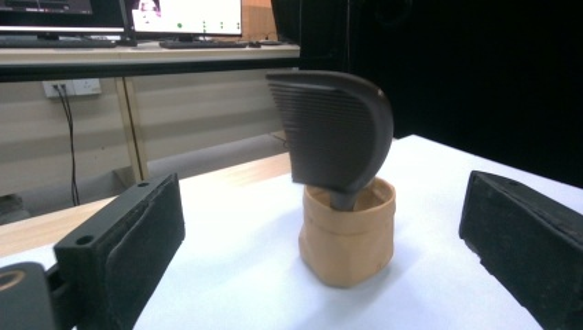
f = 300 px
pixel (10,72) depth value: 77.7 cm
distant one of pixel (547,278), pixel (252,17): pixel (252,17)
distance camera to pixel (19,151): 106.4 cm
